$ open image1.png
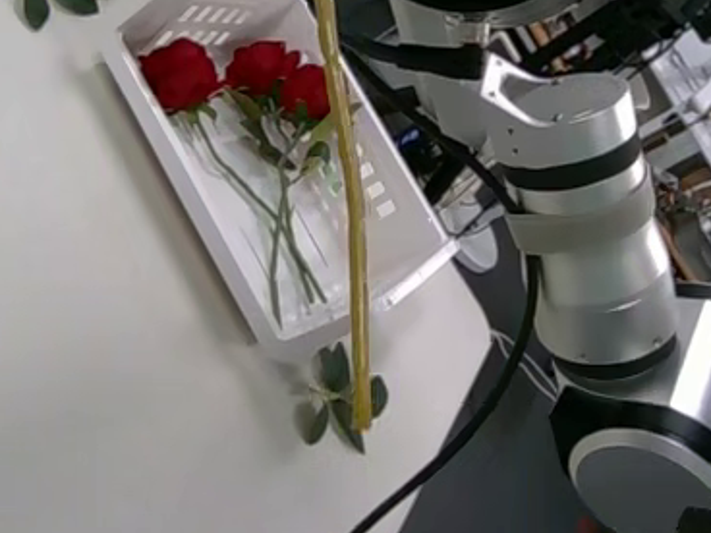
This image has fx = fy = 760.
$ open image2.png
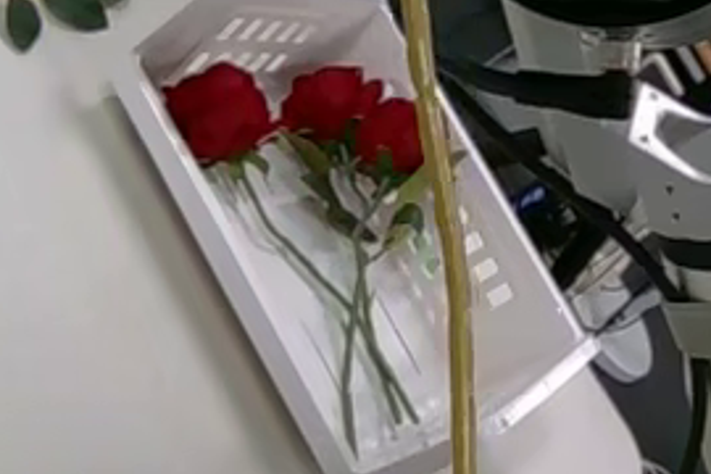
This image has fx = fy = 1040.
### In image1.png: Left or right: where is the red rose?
left

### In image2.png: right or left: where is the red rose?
left

